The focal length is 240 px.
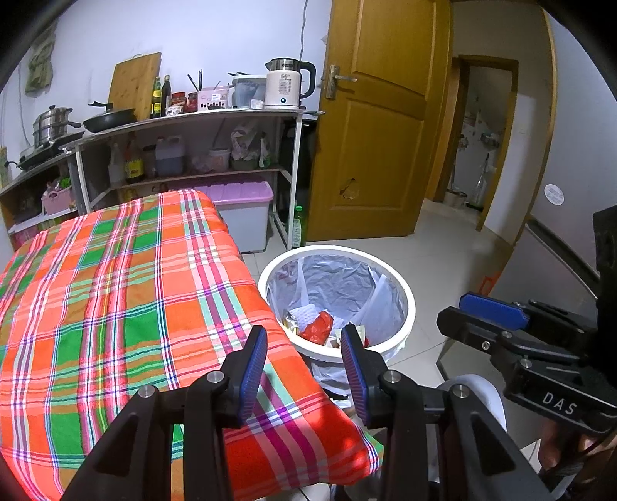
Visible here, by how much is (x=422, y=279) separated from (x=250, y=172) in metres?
1.12

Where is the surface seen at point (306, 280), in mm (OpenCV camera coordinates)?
(1, 21, 467)

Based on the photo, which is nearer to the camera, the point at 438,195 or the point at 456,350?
the point at 456,350

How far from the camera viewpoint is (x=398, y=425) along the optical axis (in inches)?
2.08

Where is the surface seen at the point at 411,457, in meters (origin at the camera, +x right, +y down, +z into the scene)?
(0.026, 0.047, 0.041)

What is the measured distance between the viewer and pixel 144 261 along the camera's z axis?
287mm

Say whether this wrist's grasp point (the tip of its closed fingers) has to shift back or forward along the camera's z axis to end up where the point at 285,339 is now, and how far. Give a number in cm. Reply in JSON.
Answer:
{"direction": "forward", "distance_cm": 9.6}

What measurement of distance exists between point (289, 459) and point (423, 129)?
61.18 inches

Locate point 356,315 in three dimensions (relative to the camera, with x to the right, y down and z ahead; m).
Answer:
(0.101, 0.091, 0.462)

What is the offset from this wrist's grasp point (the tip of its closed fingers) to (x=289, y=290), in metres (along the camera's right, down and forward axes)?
(-0.031, 0.004, 0.314)

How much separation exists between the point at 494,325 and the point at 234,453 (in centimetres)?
18.9

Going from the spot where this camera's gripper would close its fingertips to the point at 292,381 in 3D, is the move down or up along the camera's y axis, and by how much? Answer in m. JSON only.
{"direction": "down", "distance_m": 0.062}

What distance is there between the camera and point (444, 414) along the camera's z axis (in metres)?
0.06

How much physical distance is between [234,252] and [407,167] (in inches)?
51.68

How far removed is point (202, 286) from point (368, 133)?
3.823 ft

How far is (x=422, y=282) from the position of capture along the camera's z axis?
1.19 m

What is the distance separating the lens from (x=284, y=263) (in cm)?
41.0

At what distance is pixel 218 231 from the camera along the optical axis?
37.3 centimetres

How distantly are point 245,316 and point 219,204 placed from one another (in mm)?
878

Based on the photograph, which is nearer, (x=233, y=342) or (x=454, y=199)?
(x=233, y=342)

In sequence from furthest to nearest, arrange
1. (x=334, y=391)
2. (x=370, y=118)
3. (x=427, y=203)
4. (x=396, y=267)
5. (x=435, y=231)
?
(x=427, y=203), (x=435, y=231), (x=396, y=267), (x=370, y=118), (x=334, y=391)

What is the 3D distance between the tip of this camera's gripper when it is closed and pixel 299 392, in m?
0.09

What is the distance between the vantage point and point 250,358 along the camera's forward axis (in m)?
0.09

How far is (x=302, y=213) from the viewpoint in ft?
3.95

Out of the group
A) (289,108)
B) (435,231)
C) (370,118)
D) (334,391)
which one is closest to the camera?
(334,391)

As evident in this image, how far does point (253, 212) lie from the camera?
3.497 ft

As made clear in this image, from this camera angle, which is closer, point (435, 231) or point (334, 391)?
point (334, 391)
